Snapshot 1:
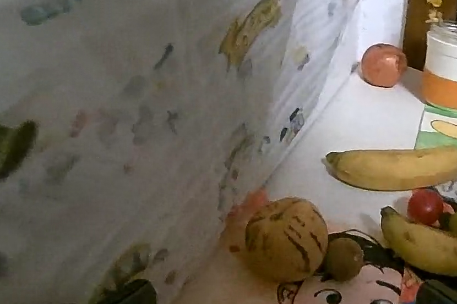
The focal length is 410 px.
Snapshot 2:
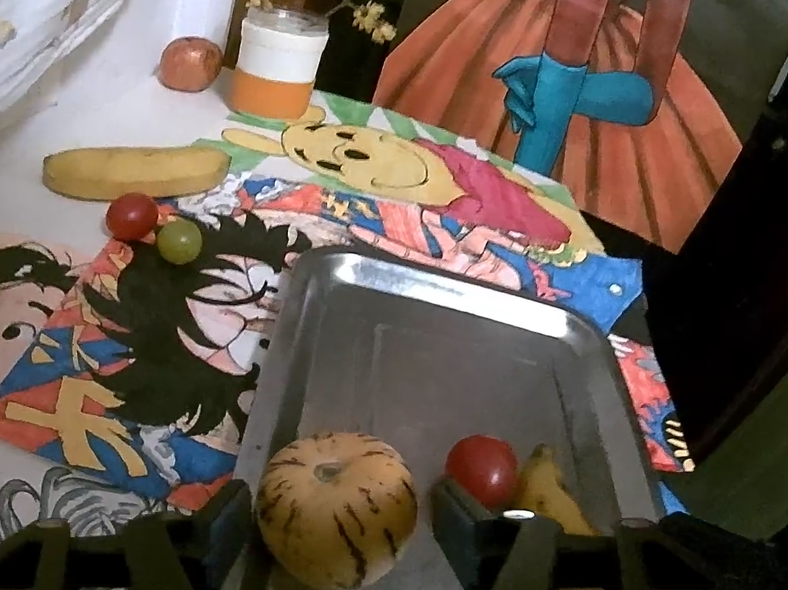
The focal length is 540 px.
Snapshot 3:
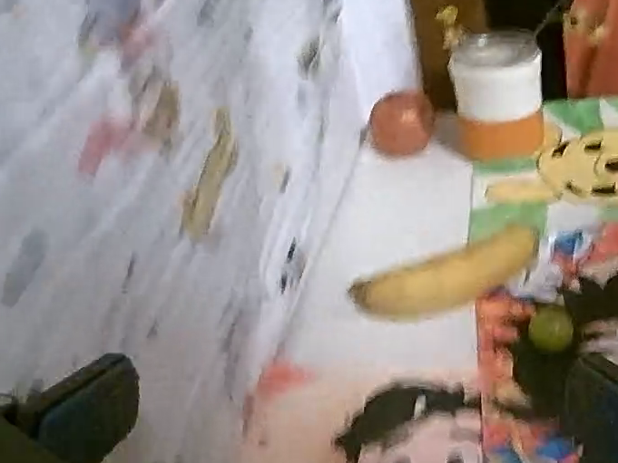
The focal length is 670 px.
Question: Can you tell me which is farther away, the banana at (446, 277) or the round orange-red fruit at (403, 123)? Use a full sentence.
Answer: Of the pair the banana at (446, 277) and the round orange-red fruit at (403, 123), the one farther out is the round orange-red fruit.

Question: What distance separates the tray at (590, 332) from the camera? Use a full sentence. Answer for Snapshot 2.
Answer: In camera coordinates, the tray at (590, 332) has a depth of 32.6 cm.

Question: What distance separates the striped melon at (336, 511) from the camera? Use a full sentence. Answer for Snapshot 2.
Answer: From where the picture was taken, the striped melon at (336, 511) is about 15.5 cm away.

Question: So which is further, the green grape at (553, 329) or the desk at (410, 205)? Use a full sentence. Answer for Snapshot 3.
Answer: Of the green grape at (553, 329) and the desk at (410, 205), the one farther from the camera is the desk.

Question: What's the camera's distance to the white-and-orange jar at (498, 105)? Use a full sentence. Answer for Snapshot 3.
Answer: From the lens, the white-and-orange jar at (498, 105) is about 59.2 cm away.

